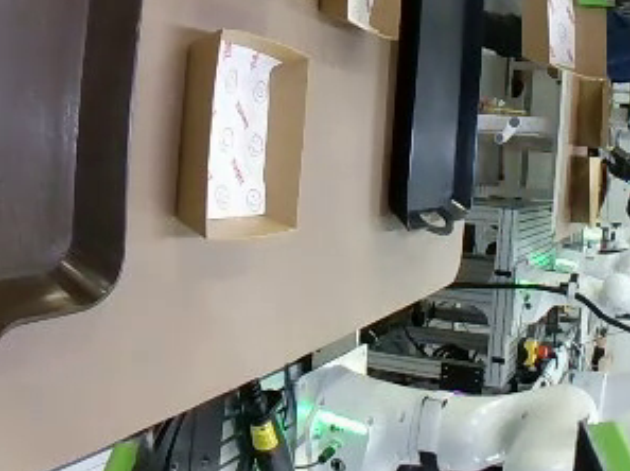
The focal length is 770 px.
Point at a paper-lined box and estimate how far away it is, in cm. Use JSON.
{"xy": [245, 105], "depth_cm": 59.4}
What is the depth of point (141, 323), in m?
0.490
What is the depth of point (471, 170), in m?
1.133
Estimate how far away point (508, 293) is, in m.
2.594
